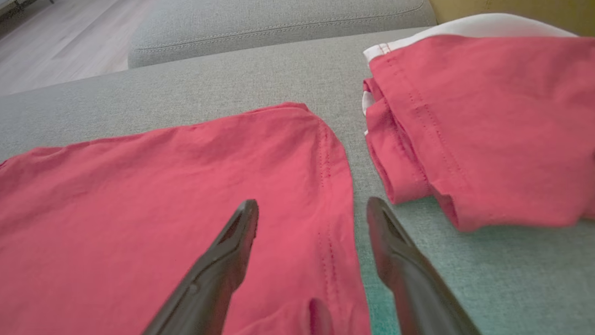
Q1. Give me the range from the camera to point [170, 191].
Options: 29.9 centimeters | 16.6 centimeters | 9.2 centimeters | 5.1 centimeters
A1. 16.6 centimeters

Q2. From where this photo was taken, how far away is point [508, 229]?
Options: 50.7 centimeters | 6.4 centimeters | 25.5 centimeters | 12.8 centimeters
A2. 12.8 centimeters

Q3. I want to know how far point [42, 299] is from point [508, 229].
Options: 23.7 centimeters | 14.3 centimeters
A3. 23.7 centimeters

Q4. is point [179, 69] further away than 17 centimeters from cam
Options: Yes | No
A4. Yes

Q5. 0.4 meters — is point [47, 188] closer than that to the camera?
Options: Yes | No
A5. Yes

